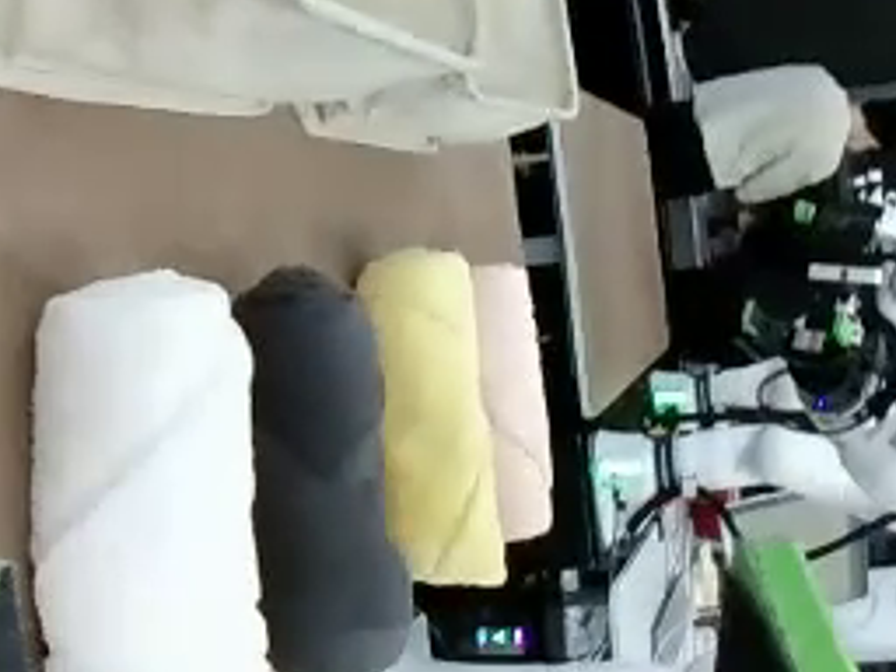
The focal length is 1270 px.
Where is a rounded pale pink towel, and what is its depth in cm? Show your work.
Pixel: (516, 302)
Endpoints: (501, 268), (529, 536)
Size in pixels = √((529 - 501)² + (536 - 268)²) = 269 px
Physical size ≈ 20.4 cm
Depth = focal length · physical size / size in pixels = 1270 · 20.4 / 269 = 96.3 cm
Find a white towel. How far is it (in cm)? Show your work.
Pixel: (141, 453)
Endpoints: (37, 564), (254, 550)
Size in pixels = √((254 - 37)² + (564 - 550)²) = 217 px
Physical size ≈ 8.2 cm
Depth = focal length · physical size / size in pixels = 1270 · 8.2 / 217 = 48.0 cm
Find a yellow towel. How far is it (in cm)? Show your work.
Pixel: (414, 292)
Endpoints: (410, 249), (454, 582)
Size in pixels = √((454 - 410)² + (582 - 249)²) = 336 px
Physical size ≈ 21.3 cm
Depth = focal length · physical size / size in pixels = 1270 · 21.3 / 336 = 80.5 cm
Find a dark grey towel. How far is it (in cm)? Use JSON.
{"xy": [337, 589], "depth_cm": 59.6}
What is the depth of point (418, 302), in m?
0.789
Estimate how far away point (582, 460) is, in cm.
208.0
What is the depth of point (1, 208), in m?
0.482
